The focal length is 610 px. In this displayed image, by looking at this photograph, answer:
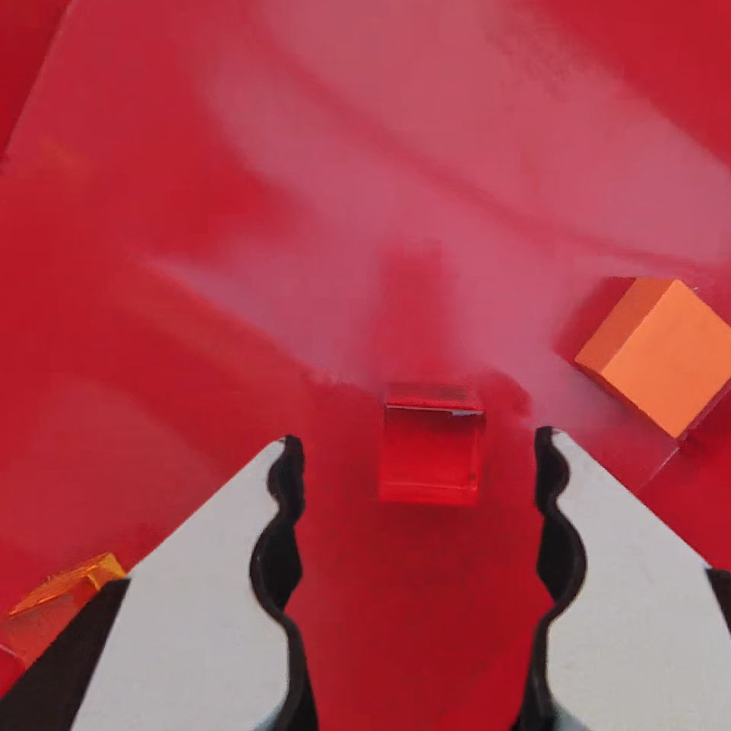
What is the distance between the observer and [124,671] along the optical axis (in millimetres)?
73

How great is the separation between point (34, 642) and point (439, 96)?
0.571 ft

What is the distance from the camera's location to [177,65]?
0.545 feet

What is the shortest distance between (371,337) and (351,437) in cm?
2.8

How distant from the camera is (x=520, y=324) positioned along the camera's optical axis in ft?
0.542

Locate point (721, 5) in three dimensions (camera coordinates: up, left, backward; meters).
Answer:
(0.079, -0.082, -0.151)

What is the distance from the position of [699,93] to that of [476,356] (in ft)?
0.261

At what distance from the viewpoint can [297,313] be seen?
0.171m

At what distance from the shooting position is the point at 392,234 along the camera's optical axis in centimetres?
16.6

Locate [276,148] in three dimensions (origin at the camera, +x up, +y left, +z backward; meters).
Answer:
(0.050, 0.020, -0.166)

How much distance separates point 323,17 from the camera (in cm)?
16.2

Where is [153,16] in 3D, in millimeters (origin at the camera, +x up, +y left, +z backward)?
(76, 47, -165)

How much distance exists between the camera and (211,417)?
0.176 meters

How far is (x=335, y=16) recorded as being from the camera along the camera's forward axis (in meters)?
0.162

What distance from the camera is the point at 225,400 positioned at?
0.175 metres
